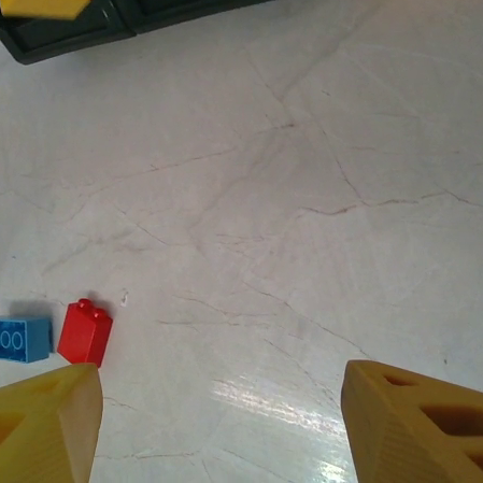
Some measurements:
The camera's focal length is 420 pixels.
Q1. Point to the red lego, then give the depth in centimeters. Answer 'not visible' if you can't see it.
A1. (84,334), 28.9 centimetres

Q2. Point to the blue lego. Answer 'not visible' if you can't see it.
A2. (15,339)

